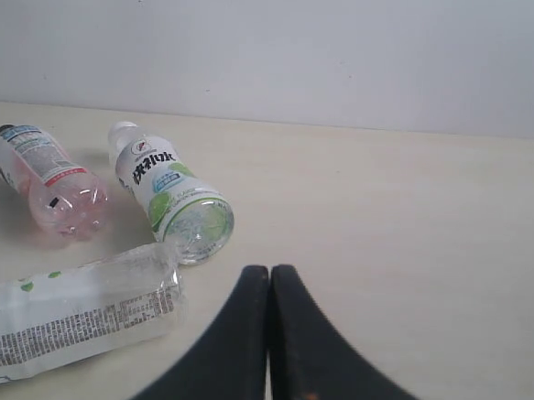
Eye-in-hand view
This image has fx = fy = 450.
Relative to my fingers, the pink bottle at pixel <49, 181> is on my left.
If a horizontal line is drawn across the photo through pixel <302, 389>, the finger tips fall above it.
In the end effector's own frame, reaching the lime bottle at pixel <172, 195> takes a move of 3.1 in left, 3.2 in down and 10.1 in forward.
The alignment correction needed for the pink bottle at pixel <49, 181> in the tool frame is 7.1 in left and 2.8 in down.
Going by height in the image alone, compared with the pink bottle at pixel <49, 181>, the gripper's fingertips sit lower.
